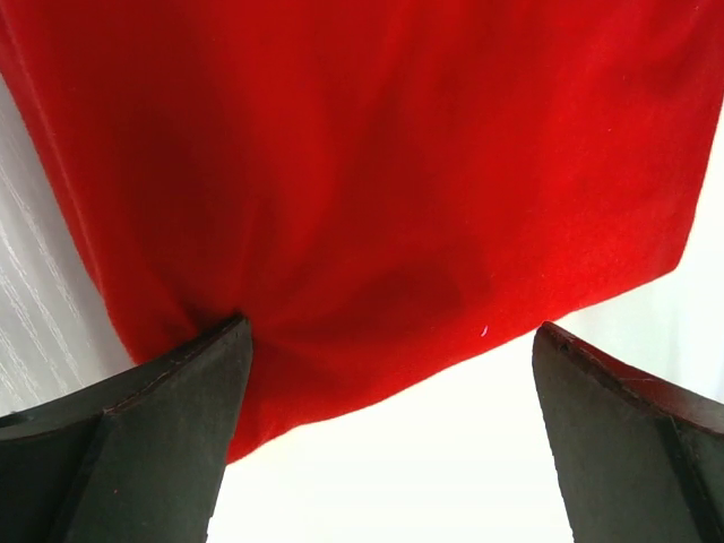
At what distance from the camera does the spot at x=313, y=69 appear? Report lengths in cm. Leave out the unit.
13.6
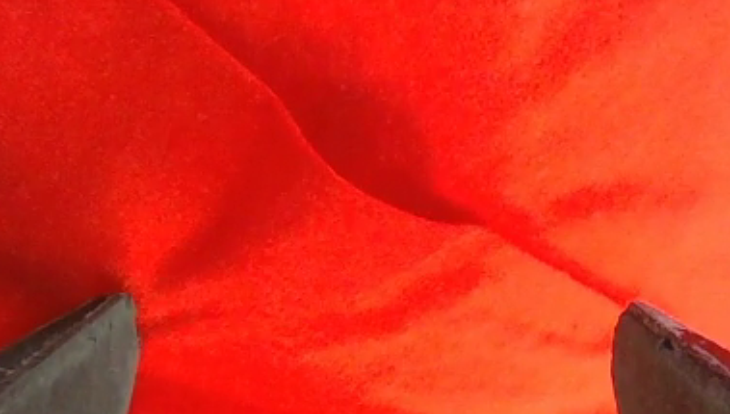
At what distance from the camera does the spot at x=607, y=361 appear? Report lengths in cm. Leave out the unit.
21.2
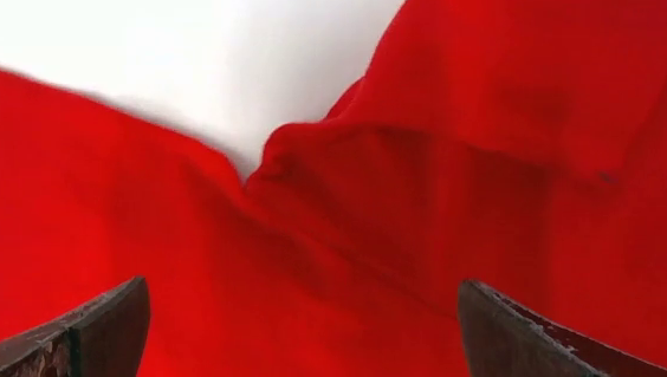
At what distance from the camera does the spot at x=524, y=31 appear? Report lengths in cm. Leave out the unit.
15.8
